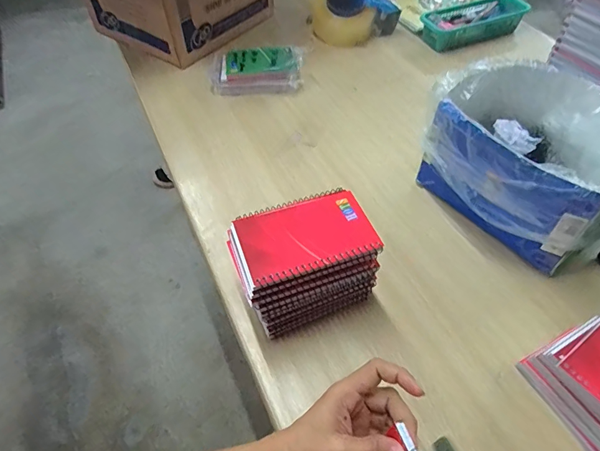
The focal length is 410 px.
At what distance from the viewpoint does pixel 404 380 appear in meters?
0.340

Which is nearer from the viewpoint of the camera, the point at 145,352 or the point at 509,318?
the point at 509,318

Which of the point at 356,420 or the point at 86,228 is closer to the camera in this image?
the point at 356,420

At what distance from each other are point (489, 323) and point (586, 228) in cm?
14.5

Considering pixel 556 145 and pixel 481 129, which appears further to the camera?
pixel 556 145

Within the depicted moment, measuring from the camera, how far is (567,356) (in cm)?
37.1

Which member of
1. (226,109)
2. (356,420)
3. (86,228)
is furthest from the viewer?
(86,228)

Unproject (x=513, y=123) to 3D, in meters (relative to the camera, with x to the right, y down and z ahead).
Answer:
(0.313, -0.150, 0.603)

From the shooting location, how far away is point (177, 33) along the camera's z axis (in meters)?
0.809

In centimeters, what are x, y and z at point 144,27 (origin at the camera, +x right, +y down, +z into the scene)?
(-31.0, -39.4, 81.6)

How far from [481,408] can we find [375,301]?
0.149 metres

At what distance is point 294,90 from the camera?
2.581 ft

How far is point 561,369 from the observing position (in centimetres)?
36.6

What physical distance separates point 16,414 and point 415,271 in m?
1.469

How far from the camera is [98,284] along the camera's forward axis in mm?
1674

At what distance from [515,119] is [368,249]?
382mm

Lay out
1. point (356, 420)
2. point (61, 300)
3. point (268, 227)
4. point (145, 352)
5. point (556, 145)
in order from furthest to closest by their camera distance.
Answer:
1. point (61, 300)
2. point (145, 352)
3. point (556, 145)
4. point (268, 227)
5. point (356, 420)

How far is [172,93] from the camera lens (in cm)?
79.3

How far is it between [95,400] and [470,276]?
4.387 ft

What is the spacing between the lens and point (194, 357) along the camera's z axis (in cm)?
142.8

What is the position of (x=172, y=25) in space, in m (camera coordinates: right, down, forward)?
(-0.250, -0.389, 0.800)

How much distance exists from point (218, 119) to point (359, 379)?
537 millimetres

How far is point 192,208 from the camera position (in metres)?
0.590
